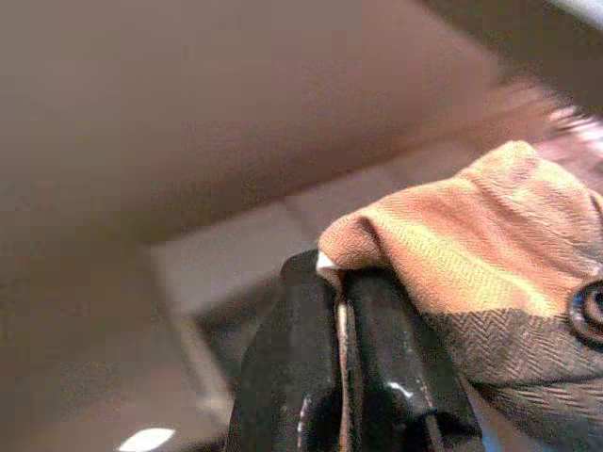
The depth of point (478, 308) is 64 millimetres.
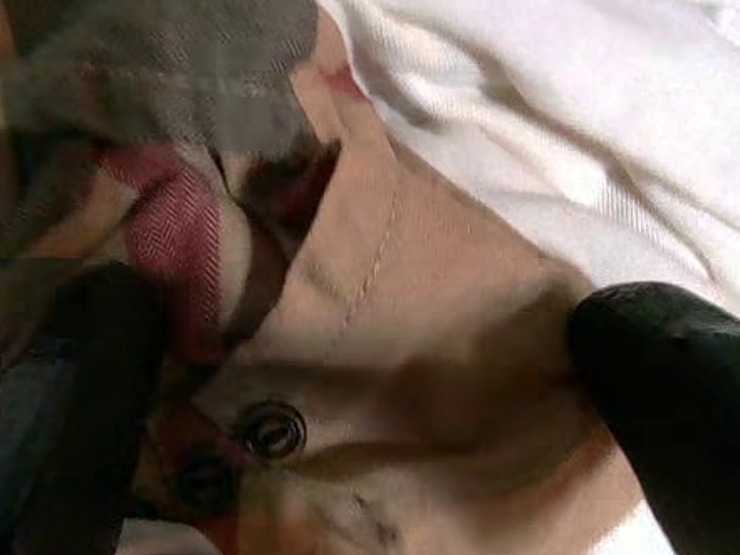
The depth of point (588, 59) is 113 millimetres.
